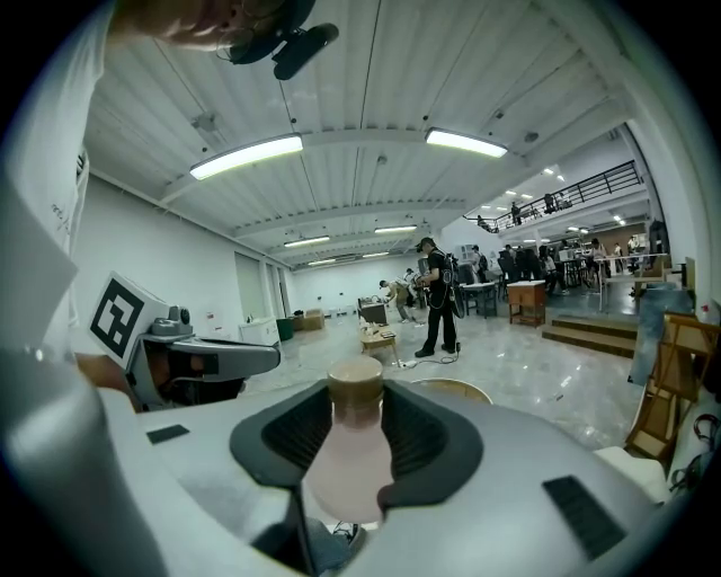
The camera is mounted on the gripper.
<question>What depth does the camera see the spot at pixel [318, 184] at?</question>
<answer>It's 2336 mm away.</answer>
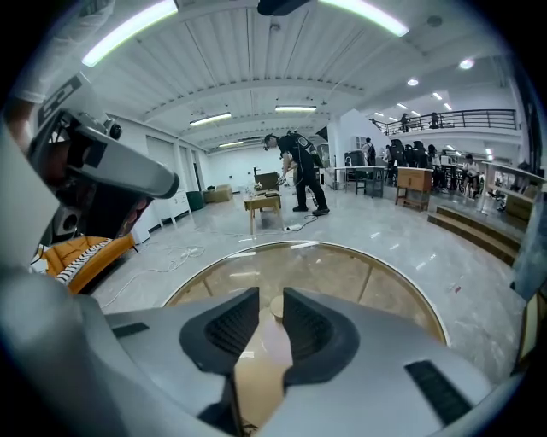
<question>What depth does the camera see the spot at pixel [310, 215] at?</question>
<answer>It's 2013 mm away.</answer>
